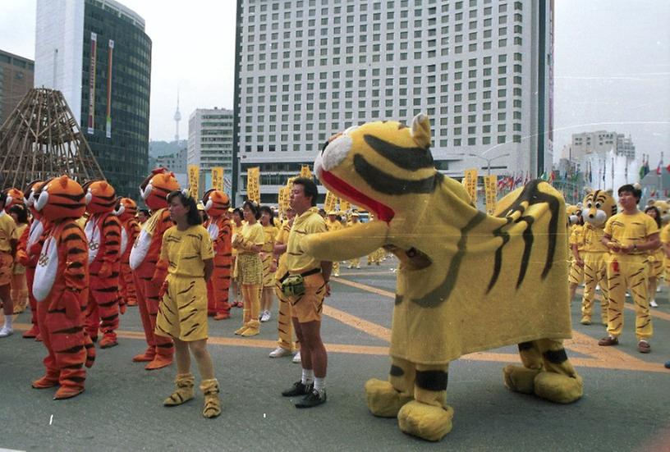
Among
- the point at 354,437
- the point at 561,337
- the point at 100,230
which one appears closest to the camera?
the point at 354,437

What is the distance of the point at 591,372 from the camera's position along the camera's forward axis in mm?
4801

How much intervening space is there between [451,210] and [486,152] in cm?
142

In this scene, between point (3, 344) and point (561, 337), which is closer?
point (561, 337)

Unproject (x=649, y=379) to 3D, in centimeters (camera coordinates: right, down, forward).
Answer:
(286, 139, 459)

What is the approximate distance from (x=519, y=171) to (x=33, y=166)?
1260cm

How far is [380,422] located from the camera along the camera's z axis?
3613 mm

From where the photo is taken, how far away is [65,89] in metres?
11.5

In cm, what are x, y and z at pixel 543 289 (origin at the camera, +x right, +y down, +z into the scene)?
(160, 49, 389)

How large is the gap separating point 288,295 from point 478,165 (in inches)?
79.7

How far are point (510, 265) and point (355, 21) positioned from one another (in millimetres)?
2943

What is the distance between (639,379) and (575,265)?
12.9 ft

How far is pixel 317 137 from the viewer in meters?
4.75

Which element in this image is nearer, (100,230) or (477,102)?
(477,102)

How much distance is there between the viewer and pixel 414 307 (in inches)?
131

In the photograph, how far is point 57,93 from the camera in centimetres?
1165

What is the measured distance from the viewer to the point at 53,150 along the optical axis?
13.8 meters

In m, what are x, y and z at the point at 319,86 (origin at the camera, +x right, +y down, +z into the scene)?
(-0.15, -1.40, 5.09)

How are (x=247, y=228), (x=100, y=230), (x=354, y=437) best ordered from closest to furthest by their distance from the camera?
(x=354, y=437) → (x=100, y=230) → (x=247, y=228)

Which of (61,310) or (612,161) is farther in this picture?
(61,310)

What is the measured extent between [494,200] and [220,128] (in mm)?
3644

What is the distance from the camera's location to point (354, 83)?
5078 millimetres

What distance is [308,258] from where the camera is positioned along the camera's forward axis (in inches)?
164
